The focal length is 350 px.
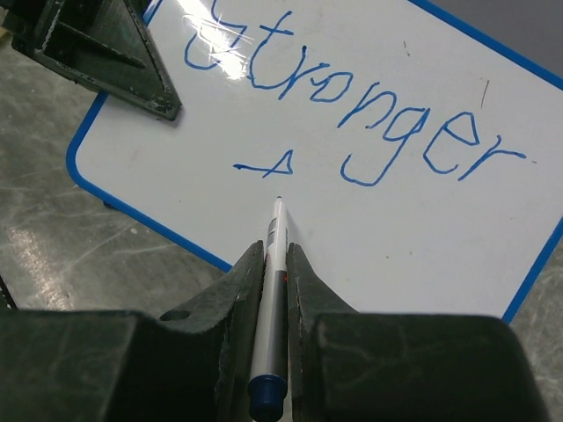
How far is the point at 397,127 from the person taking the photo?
209 mm

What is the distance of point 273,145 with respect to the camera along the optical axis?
215 millimetres

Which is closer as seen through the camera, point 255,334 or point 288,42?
point 255,334

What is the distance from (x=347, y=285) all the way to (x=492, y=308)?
9.0cm

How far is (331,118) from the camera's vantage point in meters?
0.212

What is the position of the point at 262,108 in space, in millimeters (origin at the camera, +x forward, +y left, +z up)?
(214, 16, 62)

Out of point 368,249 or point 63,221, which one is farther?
point 63,221

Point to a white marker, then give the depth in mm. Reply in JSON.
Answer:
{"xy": [279, 224], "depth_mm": 182}

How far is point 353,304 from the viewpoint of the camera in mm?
221

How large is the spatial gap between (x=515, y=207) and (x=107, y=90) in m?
0.257

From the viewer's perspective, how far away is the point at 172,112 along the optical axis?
0.692 feet

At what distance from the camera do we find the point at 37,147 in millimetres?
419

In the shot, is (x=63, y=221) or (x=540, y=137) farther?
(x=63, y=221)

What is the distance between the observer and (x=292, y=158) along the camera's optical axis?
0.707ft

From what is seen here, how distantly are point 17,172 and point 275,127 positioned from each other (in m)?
0.364

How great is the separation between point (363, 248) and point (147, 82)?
169 mm

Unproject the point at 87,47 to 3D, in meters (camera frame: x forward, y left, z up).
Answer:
(0.207, 0.122, 0.098)

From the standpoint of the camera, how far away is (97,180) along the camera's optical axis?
0.221 metres
